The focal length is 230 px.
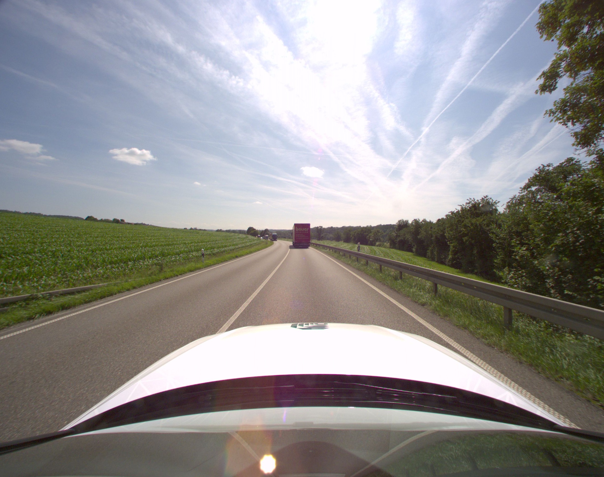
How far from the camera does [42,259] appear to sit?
14.4 metres

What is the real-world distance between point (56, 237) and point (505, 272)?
39.7 m

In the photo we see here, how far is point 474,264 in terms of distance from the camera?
28.9 metres

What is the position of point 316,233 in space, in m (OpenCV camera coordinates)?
(1.54, -0.59, 35.47)

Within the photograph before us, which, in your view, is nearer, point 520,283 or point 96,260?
point 520,283

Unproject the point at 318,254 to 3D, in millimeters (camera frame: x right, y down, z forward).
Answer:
(1116, 1600, 20572)

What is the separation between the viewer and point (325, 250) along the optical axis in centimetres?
2516

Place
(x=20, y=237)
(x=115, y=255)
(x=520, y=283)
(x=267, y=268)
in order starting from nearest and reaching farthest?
(x=520, y=283)
(x=267, y=268)
(x=115, y=255)
(x=20, y=237)

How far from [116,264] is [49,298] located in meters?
12.5

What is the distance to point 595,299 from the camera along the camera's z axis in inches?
162

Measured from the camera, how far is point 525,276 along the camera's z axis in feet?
18.9

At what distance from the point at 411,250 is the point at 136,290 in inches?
3252

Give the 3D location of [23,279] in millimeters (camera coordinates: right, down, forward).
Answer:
(-12994, 1932, 10389)

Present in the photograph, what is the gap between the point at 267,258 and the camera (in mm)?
17482

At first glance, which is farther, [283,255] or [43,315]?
[283,255]

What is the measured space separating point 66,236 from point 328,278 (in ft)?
117

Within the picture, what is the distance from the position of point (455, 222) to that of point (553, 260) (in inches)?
1255

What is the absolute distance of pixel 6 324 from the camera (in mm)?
4102

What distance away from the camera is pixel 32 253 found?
15617 mm

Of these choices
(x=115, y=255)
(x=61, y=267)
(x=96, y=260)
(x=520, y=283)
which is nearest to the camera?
(x=520, y=283)

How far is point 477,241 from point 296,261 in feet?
74.9

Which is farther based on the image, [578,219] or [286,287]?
[286,287]

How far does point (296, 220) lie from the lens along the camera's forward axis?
1392 inches
